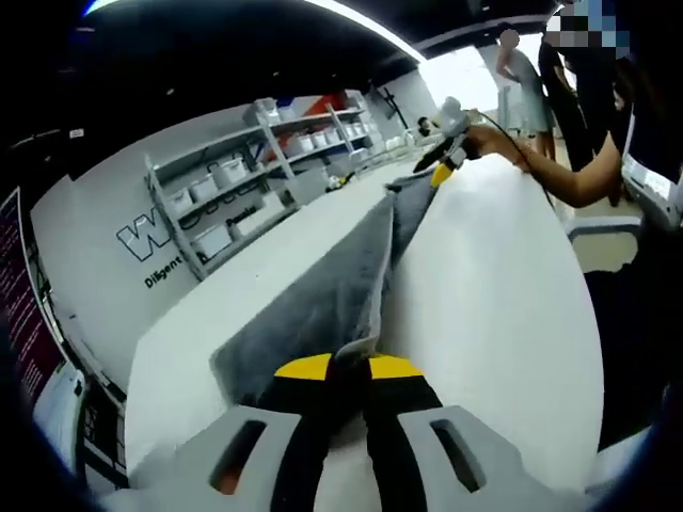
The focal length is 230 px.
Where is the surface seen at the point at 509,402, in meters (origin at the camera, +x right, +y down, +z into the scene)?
(0.096, 0.087, 0.085)

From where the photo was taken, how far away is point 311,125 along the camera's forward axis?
11.497ft

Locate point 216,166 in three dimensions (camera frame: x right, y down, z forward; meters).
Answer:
(-1.725, -1.174, 2.484)

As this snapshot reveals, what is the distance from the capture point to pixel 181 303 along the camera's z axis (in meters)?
0.734

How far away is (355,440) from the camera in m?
0.111

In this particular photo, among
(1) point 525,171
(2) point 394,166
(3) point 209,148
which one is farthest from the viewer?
(3) point 209,148

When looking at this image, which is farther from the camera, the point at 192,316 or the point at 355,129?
the point at 355,129

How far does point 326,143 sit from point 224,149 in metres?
1.590

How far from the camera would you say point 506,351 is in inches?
4.60

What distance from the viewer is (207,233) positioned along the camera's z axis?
2.024m

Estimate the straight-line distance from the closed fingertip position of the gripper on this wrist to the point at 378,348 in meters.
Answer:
0.071

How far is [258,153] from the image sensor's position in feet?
9.734

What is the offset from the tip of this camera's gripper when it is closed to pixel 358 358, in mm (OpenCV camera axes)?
(9, 6, -9)

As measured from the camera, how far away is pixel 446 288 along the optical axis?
0.206 meters

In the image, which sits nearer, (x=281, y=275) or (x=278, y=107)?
(x=281, y=275)

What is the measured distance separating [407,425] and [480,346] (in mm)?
104

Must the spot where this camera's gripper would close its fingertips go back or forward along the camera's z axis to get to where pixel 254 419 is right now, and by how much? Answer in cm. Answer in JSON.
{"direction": "back", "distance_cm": 6.0}

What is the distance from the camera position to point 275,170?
3114mm

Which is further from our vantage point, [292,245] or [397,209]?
[292,245]

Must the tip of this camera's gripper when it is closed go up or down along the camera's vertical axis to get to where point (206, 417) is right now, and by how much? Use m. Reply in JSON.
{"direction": "down", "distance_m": 0.131}

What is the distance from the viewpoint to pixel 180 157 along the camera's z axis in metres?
1.651

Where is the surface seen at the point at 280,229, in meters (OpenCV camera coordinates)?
(-0.309, -0.120, 1.025)

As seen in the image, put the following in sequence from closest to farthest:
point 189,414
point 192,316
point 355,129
1. point 189,414
2. point 192,316
3. point 355,129

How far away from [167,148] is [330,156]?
9.717ft

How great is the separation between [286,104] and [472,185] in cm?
433.0

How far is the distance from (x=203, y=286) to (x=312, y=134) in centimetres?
297.1

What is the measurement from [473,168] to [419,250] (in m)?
0.423
